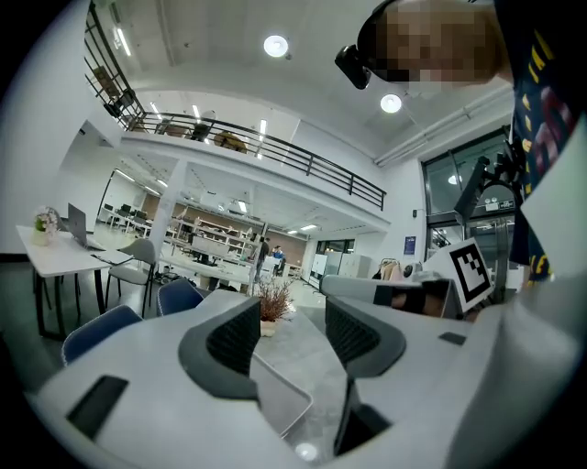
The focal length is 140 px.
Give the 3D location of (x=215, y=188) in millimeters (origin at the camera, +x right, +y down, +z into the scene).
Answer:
(-2609, -1473, 4199)

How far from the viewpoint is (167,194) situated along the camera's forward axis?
6.838 ft

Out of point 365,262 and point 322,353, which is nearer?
point 322,353

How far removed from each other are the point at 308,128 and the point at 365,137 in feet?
6.496

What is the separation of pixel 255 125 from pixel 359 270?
6.440 meters

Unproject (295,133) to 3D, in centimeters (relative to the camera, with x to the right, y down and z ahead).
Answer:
(8.7, -275.2, 338.0)

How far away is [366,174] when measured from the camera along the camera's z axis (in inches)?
150.70

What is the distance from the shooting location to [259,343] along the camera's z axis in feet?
1.557

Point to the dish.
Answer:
(281, 399)

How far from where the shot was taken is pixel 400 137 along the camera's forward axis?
3309mm

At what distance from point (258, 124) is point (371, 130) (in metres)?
4.124

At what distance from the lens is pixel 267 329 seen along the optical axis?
0.527m

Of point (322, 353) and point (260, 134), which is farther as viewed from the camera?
point (260, 134)

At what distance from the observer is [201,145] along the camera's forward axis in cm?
224.5

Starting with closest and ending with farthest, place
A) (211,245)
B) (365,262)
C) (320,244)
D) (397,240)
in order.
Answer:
(211,245) < (397,240) < (365,262) < (320,244)

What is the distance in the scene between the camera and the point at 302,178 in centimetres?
280.5

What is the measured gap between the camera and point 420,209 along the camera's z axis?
2.652 m

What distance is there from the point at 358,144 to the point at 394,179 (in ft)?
5.252
